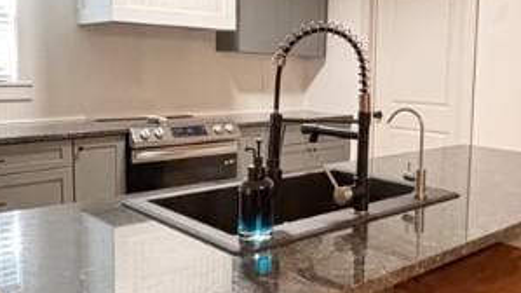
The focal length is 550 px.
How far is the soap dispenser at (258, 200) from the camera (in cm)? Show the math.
Opposite edges: (257, 142), (255, 246)
Real span ~ 23.1 cm
Apparent span = sqrt((257 - 255)**2 + (246 - 142)**2) = 104 px
Distance from the camera = focal length * real span / apparent span = 550 * 23.1 / 104 = 122.2 cm
